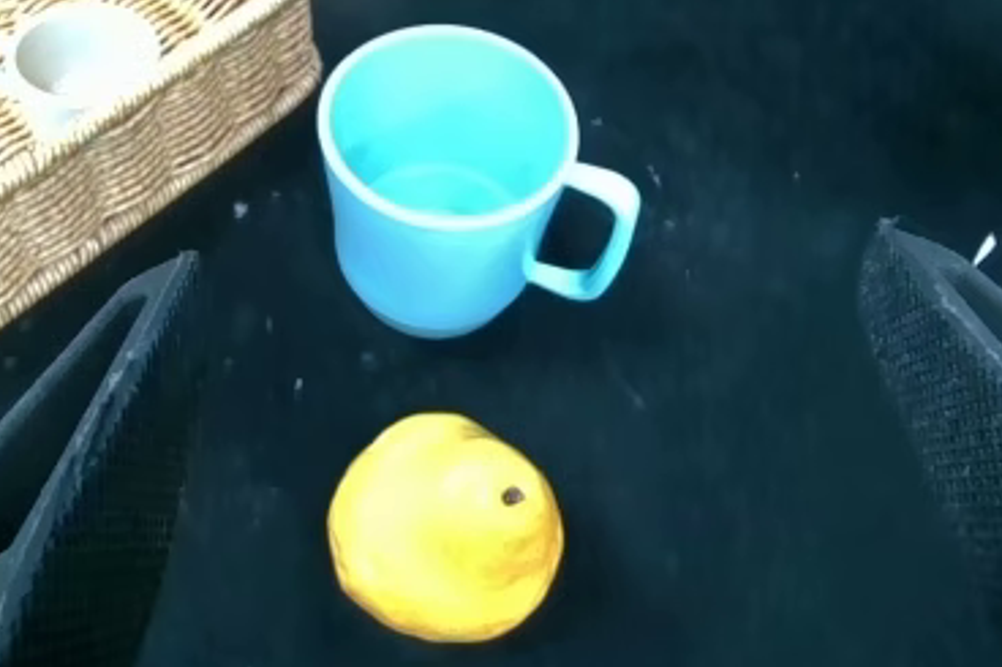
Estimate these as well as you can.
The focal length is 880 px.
To place the mug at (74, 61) at the yellow pear-like fruit at (447, 537), the robot would have to move it horizontally to the right in the image.
Vertical direction of the mug from the yellow pear-like fruit at (447, 537) in the frame: up
